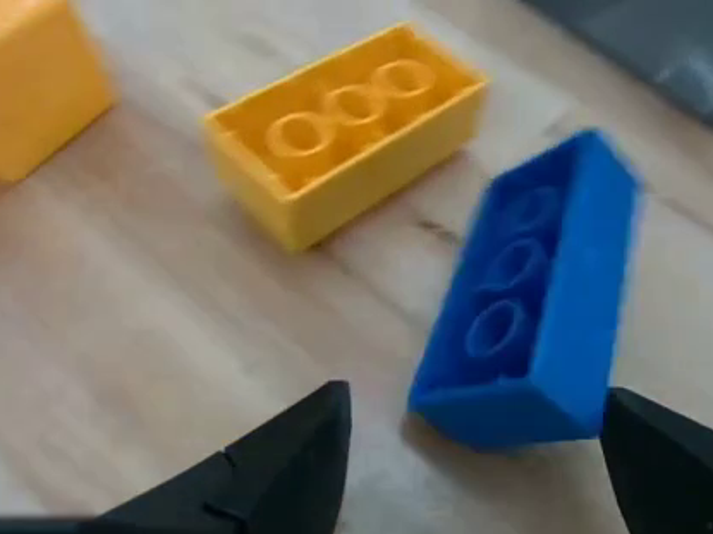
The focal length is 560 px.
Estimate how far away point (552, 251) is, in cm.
10.8
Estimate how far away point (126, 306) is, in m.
0.124
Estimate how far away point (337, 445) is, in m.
0.093
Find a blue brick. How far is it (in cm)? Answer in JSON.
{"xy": [530, 318], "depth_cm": 10.0}
